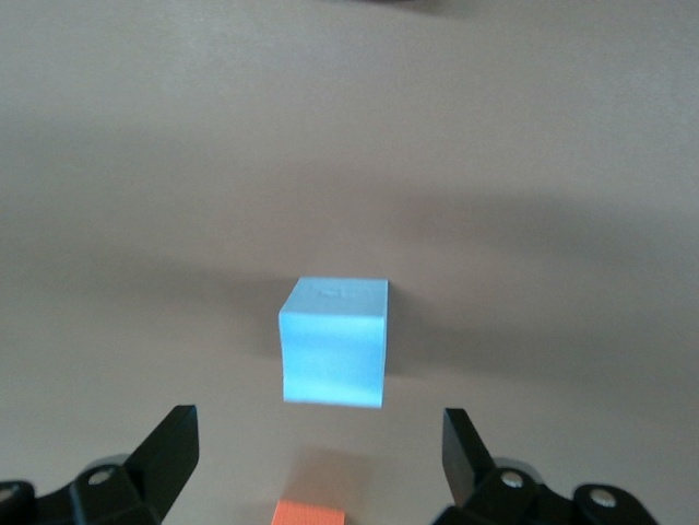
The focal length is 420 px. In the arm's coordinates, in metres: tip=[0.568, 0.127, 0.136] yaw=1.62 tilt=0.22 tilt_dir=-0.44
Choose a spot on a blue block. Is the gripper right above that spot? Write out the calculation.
Blue block: at (335, 342)
Going straight down, the gripper lands at: (346, 326)
Gap right in the picture ≈ -0.006 m
Gap up in the picture ≈ -0.011 m
Picture right, in the arm's axes = (cos(yaw), sin(yaw)) = (cos(1.62), sin(1.62)) = (-0.049, 0.999)
Picture up, in the arm's axes = (-sin(yaw), cos(yaw)) = (-0.999, -0.049)
Move = gap right · picture right + gap up · picture up = -0.006 · (-0.049, 0.999) + (-0.011) · (-0.999, -0.049) = (0.011, -0.005) m
Target = tip + move = (0.568, 0.127) + (0.011, -0.005) = (0.579, 0.122) m
Distance to move = √(0.011² + (-0.005)²) = 0.012 m
Lined up (within 0.02 m)? 0.012 < 0.02, so yes
